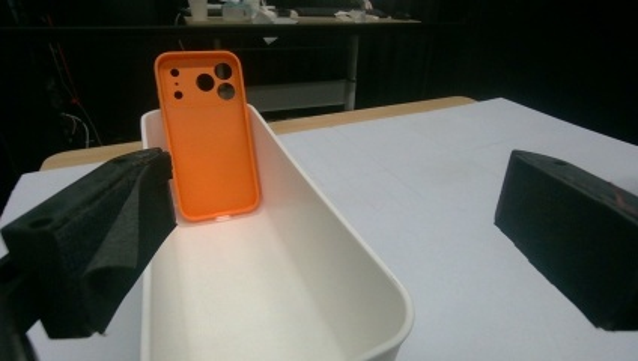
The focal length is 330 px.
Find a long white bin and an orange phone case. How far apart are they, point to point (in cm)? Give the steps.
Long white bin: at (331, 248), depth ≈ 19.2 cm
Orange phone case: at (208, 137), depth ≈ 31.1 cm
Difference in the image plane ≈ 13.9 cm
Depth difference = 31.1 − 19.2 = 11.9 cm
Total distance = √(difference in the image plane² + depth difference²) = √(13.9² + 11.9²) = 18.3 cm
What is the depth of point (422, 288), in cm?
25.6
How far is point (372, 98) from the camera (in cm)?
247.4
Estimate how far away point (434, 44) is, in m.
1.438
